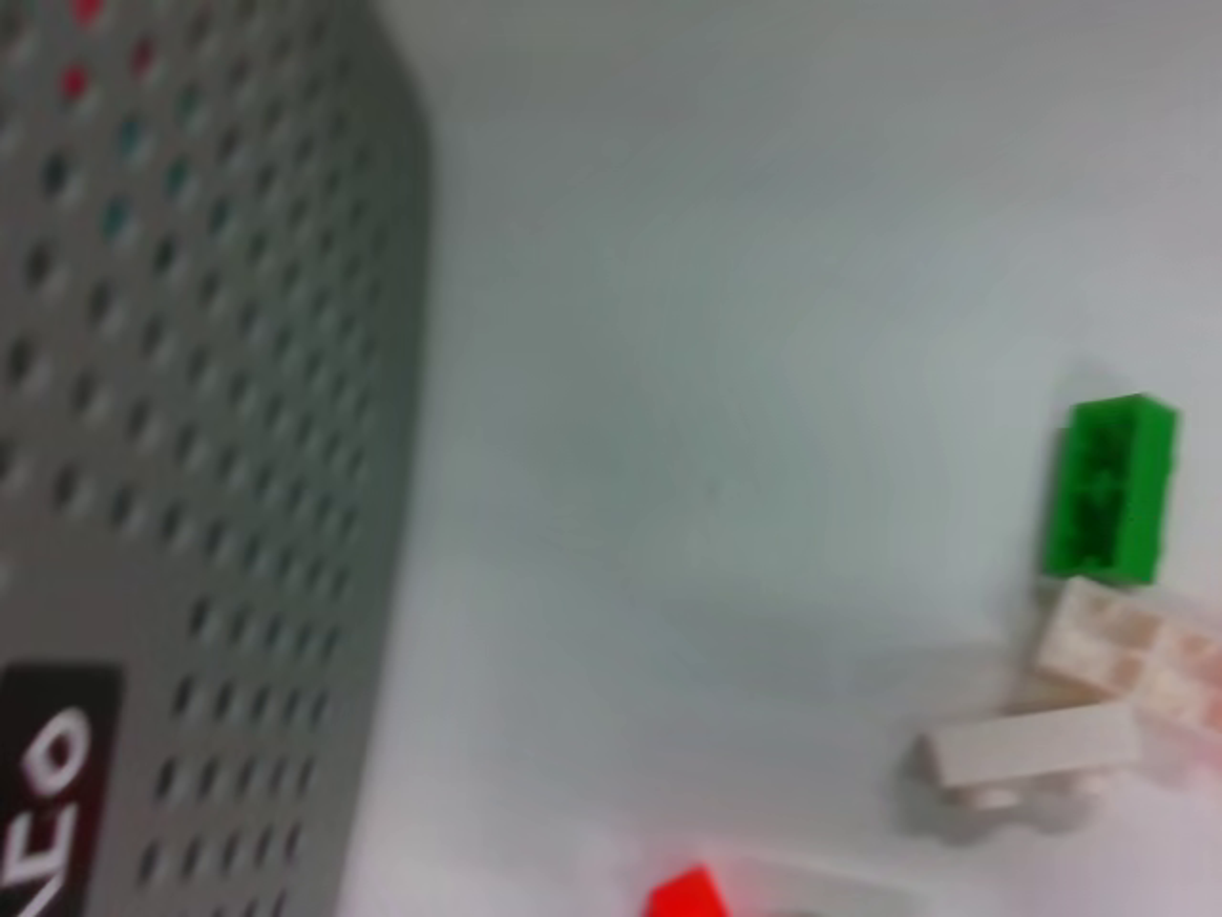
[request] How long do you think the green block at (x=1108, y=488) is?
A: 5.9 cm
B: 3.2 cm
[reply] B
